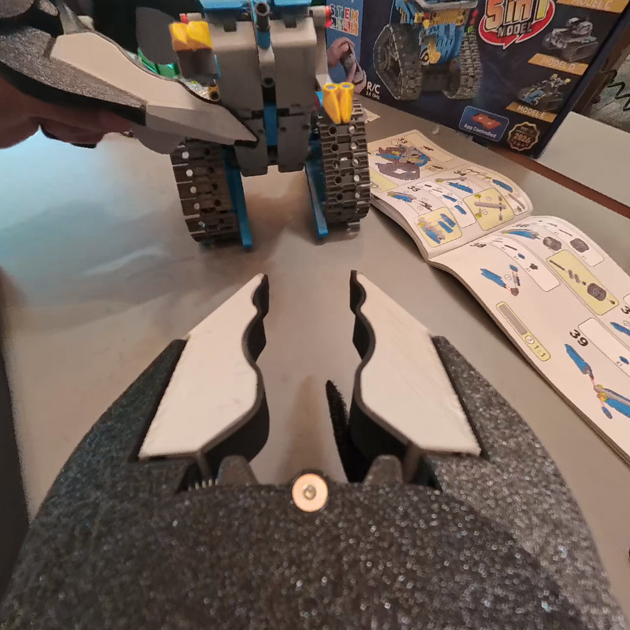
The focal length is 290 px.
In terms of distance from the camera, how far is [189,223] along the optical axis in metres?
0.229

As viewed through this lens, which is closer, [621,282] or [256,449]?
[256,449]

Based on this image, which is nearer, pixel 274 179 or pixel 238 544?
pixel 238 544

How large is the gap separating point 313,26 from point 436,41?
267 millimetres

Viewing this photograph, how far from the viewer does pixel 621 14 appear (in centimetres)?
22.7

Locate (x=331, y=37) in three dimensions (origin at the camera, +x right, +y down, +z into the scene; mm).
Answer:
(23, -381, 388)

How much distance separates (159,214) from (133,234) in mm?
32

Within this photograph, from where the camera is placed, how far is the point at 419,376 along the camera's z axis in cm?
8.0

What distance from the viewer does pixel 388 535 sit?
4.7 cm

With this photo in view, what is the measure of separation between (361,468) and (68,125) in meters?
0.279

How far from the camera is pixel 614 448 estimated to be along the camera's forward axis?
0.175 metres

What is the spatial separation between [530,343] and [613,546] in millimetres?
110

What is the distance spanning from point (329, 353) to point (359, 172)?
0.481 ft

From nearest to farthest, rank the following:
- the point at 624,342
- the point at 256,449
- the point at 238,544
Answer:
the point at 238,544
the point at 256,449
the point at 624,342

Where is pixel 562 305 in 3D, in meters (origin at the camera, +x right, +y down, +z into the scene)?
(0.186, -0.008, 0.221)

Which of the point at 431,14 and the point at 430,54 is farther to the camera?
the point at 430,54

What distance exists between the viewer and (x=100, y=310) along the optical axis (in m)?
0.220

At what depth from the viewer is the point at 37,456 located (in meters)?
0.168

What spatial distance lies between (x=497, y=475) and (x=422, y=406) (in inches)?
0.75

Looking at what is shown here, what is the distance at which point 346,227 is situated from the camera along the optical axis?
27.2 centimetres

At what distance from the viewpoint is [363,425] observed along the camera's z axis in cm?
7.3

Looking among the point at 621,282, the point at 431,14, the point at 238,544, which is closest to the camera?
the point at 238,544

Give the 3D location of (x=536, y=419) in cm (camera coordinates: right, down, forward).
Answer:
(13.6, 6.4, 18.4)
